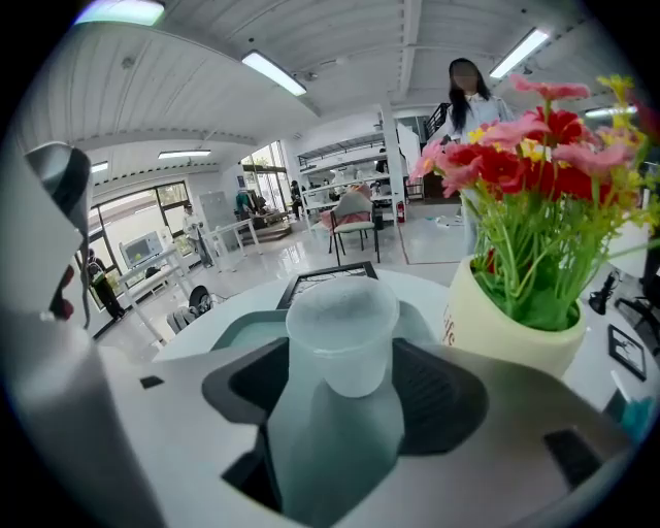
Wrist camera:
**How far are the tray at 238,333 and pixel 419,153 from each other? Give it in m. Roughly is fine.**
6.0

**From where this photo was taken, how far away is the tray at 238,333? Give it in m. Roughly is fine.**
0.2

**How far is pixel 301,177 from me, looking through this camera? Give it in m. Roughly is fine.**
3.2

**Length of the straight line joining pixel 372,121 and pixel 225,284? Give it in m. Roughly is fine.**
9.0

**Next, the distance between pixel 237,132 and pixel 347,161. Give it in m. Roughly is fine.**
2.8

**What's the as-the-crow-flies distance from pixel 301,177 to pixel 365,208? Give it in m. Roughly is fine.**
2.2

